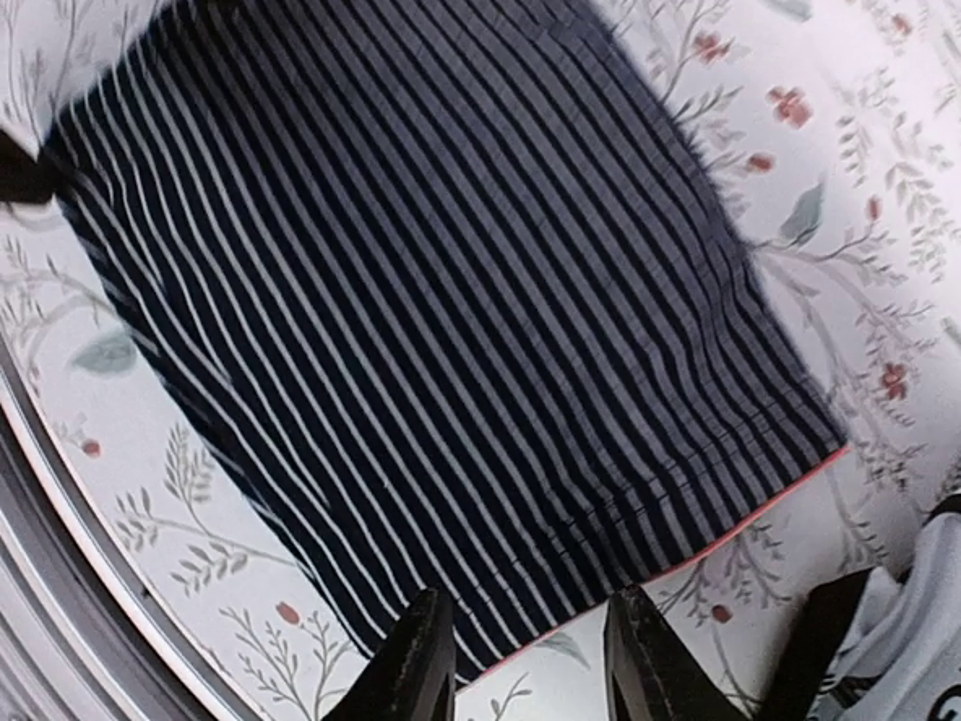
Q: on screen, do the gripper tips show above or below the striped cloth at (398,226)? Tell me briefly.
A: The gripper tips appear below the striped cloth at (398,226) in the picture.
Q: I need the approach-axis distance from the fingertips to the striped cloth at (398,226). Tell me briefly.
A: Roughly 91 mm.
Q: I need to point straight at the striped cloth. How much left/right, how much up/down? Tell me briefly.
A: Go 37 mm to the left and 47 mm up.
